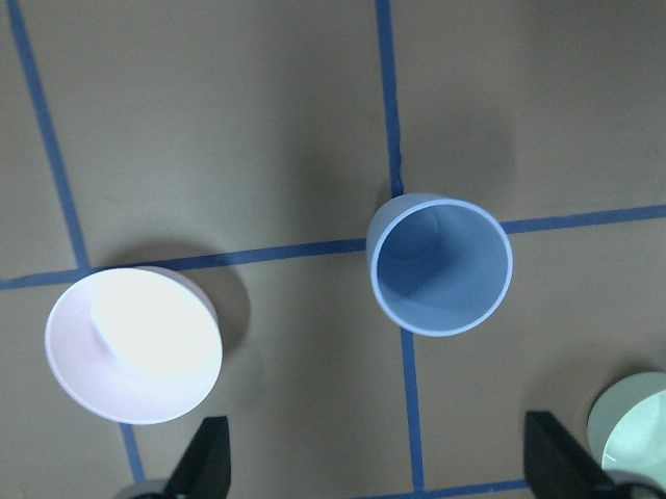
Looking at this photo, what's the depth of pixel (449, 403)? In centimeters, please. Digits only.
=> 43.1
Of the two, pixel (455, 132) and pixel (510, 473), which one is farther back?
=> pixel (510, 473)
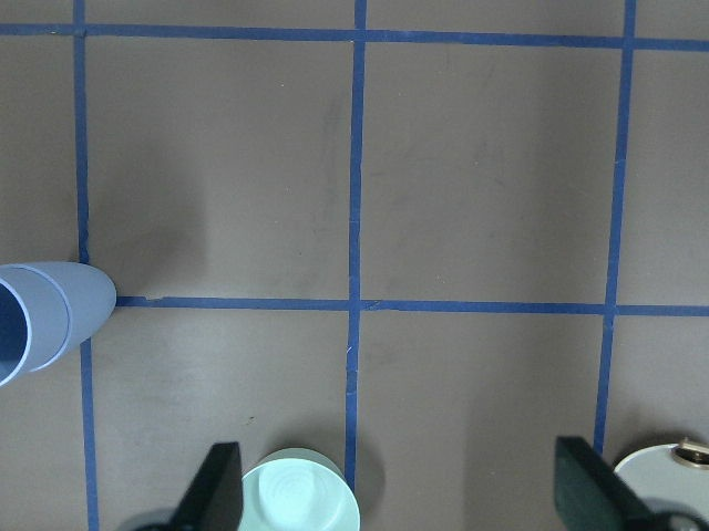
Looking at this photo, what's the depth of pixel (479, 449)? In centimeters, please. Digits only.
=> 48.8
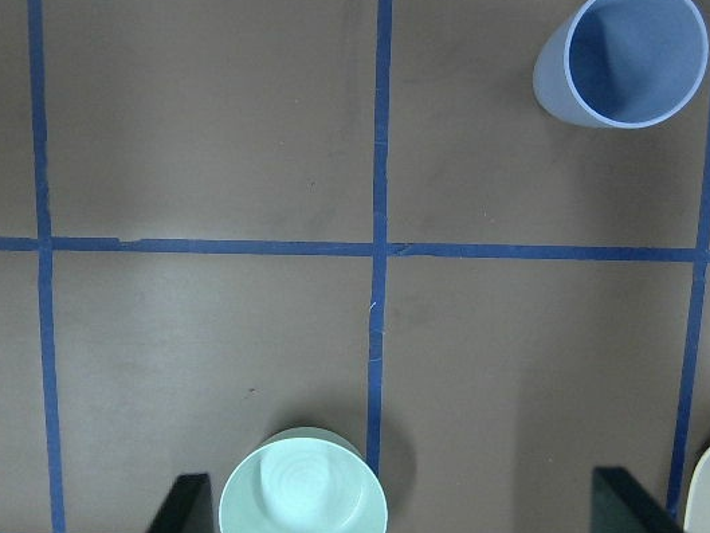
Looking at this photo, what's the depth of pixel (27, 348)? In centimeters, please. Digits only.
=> 46.7
